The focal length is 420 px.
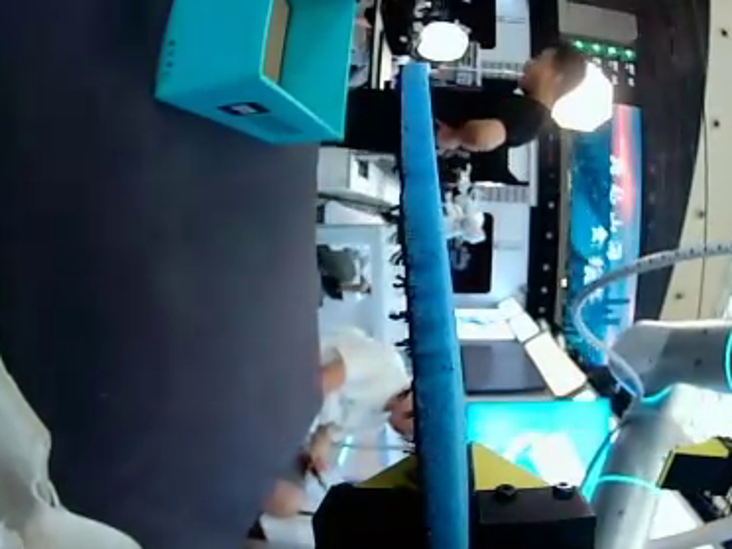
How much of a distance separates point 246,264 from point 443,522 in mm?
659

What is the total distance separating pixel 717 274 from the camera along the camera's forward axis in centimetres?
406.0

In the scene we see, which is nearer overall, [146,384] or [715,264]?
[146,384]

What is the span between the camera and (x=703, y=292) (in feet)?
14.05

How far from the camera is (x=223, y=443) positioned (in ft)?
1.87

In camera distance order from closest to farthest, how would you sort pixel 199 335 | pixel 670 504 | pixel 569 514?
pixel 569 514 → pixel 199 335 → pixel 670 504

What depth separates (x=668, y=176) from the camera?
4.92m

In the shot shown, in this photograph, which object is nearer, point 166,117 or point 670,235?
point 166,117

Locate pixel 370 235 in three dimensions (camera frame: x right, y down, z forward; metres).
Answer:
(0.025, -0.223, 2.379)

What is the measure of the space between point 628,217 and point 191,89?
6.96m

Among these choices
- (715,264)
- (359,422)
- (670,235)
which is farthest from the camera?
(670,235)

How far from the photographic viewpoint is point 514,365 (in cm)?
636.6

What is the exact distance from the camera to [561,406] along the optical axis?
1585mm

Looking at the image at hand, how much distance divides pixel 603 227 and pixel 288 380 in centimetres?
647.3

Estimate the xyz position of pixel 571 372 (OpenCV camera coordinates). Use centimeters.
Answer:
(309.0, 152.3, 566.8)

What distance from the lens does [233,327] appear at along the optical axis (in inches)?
24.94

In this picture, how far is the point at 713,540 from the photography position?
4.261 feet

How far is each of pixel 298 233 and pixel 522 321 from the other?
7149 mm

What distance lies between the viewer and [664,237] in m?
5.10

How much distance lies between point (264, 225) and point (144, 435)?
442 mm

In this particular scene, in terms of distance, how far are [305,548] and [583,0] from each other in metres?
8.73

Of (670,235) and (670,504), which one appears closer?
(670,504)

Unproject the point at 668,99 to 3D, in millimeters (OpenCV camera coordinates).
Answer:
(4384, -2765, 4659)
